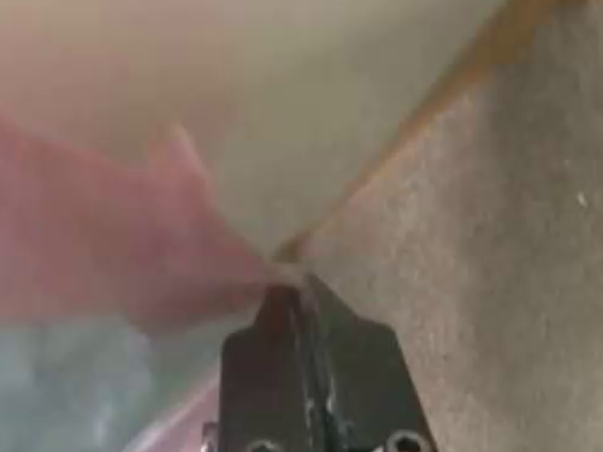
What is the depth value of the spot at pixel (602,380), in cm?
44
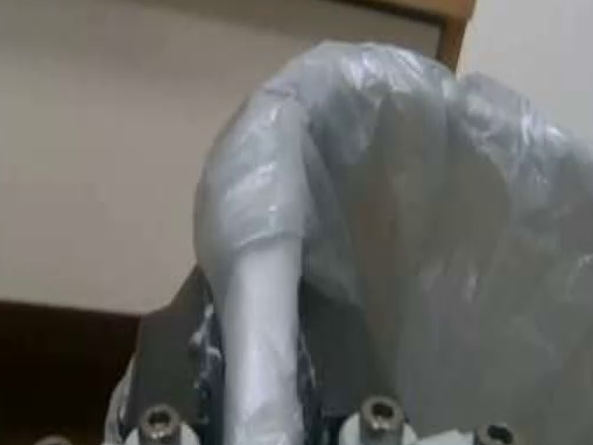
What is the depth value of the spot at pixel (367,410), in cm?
10
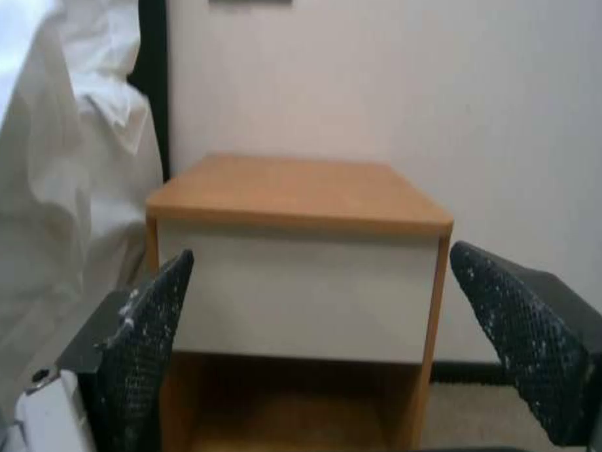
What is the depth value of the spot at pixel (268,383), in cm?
72
